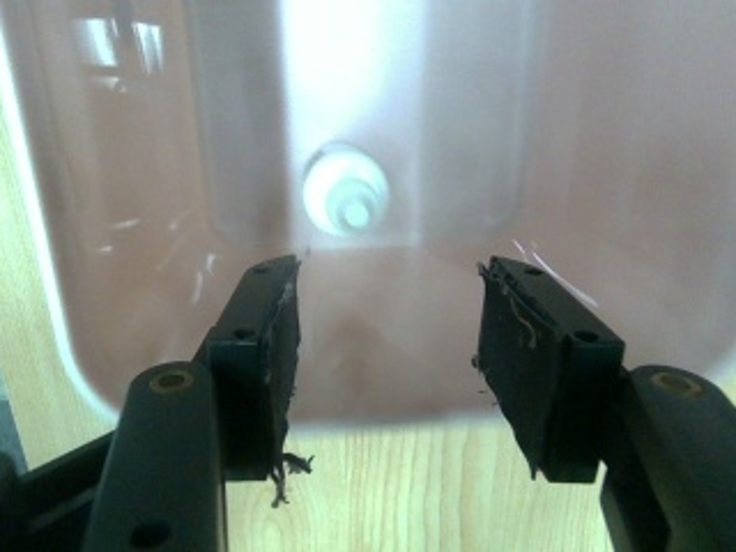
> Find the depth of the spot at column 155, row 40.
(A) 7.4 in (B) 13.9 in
(A) 7.4 in
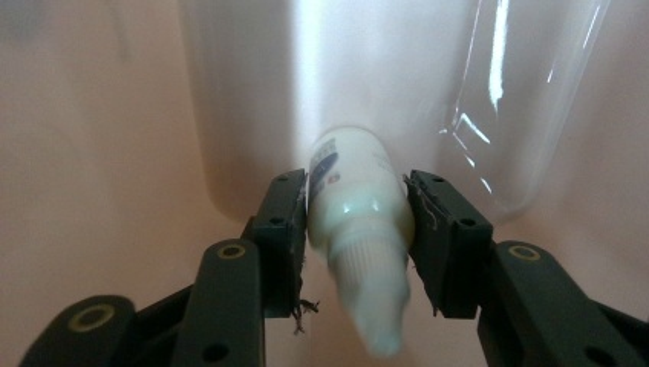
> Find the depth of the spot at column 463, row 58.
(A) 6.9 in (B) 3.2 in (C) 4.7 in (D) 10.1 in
(C) 4.7 in
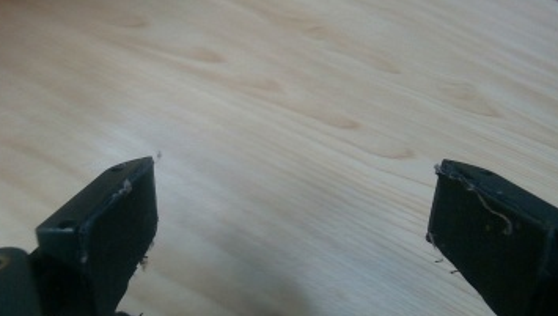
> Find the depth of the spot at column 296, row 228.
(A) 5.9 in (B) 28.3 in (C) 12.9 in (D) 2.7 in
(A) 5.9 in
